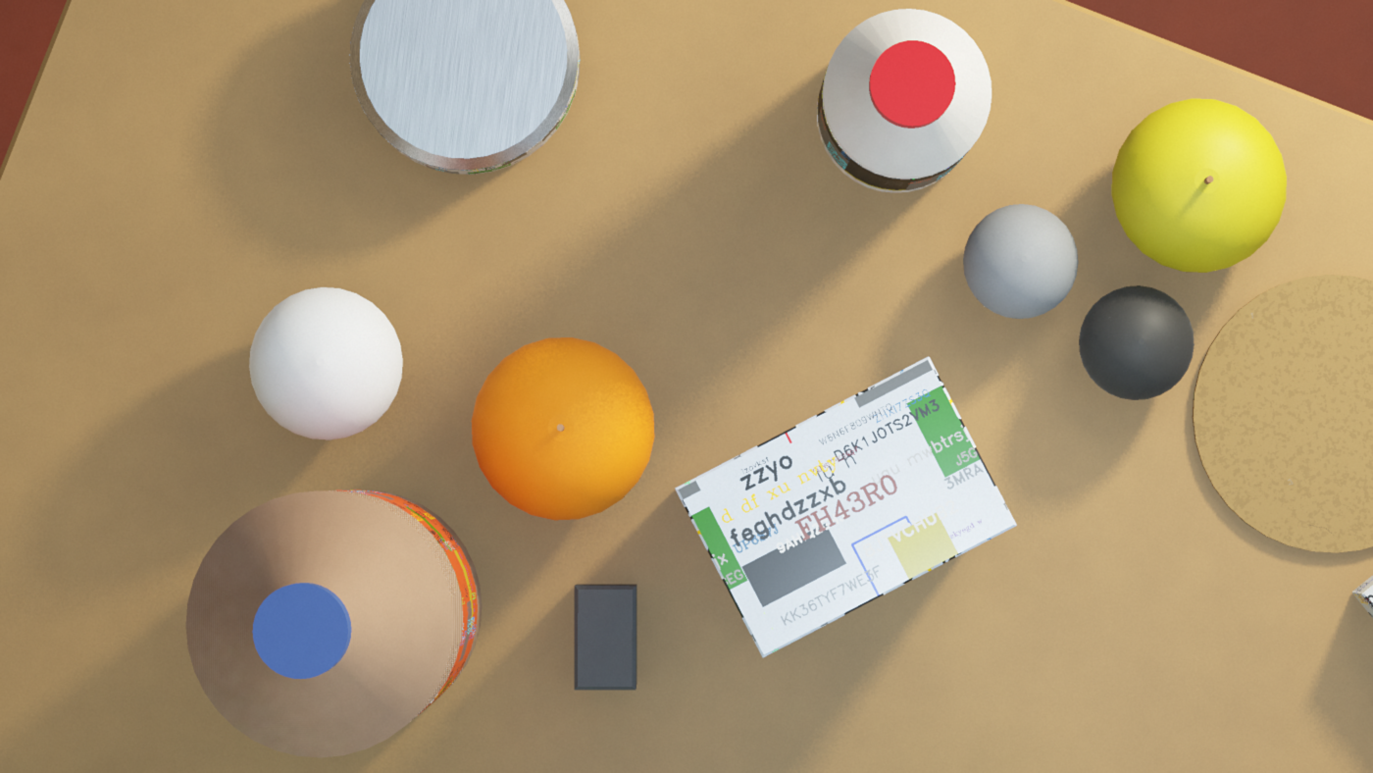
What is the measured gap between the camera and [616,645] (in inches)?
72.18

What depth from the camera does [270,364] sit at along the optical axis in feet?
5.972

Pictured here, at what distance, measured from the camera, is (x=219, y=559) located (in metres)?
1.626

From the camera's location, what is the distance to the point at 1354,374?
186.6cm

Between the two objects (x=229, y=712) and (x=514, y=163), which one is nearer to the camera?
(x=229, y=712)

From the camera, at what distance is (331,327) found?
181.7 centimetres

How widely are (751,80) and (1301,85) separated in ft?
3.082

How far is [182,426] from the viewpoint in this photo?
1.870m

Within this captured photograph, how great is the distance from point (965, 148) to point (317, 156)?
0.260 meters

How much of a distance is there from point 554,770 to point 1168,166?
0.323 m

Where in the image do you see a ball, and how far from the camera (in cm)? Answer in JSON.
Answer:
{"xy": [326, 363], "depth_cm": 181.3}

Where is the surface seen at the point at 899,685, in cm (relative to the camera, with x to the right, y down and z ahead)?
(8.0, 11.2, 186.7)

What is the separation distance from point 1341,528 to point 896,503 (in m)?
0.243

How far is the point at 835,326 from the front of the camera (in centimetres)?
187.0

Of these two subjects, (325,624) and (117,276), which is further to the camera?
(117,276)

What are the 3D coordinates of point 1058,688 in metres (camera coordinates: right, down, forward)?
(0.140, 0.114, 1.867)

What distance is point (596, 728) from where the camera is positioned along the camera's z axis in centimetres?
186.7

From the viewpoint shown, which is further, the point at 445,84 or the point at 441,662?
the point at 445,84
